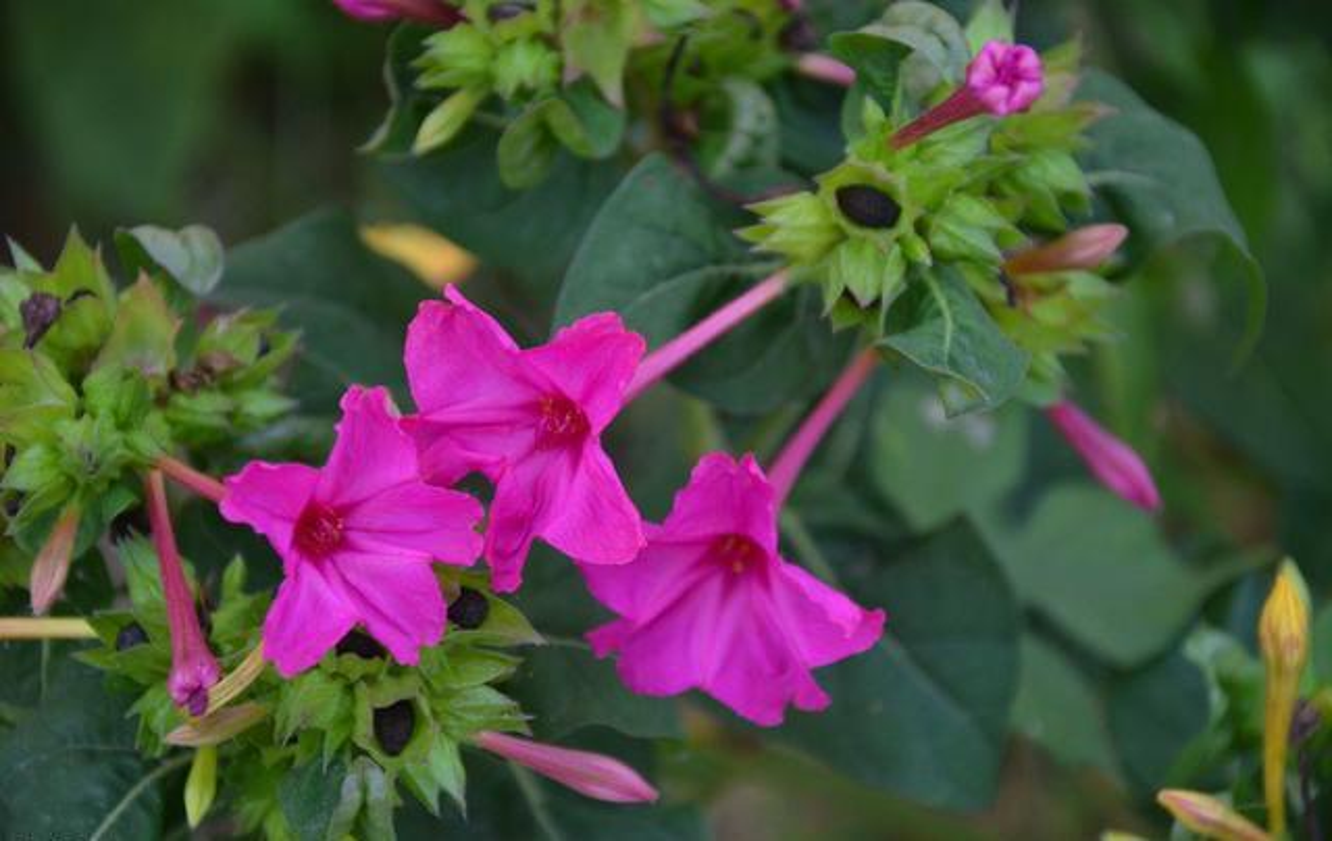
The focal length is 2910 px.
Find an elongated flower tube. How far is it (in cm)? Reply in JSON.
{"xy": [1281, 681], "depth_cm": 38.8}
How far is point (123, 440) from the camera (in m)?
0.372
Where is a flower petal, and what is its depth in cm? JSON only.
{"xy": [304, 621], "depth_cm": 34.9}
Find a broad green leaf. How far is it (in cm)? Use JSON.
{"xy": [692, 279], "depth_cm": 40.2}
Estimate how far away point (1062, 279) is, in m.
0.399
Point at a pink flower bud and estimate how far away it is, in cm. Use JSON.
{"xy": [573, 769], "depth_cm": 37.4}
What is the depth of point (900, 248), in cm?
37.8
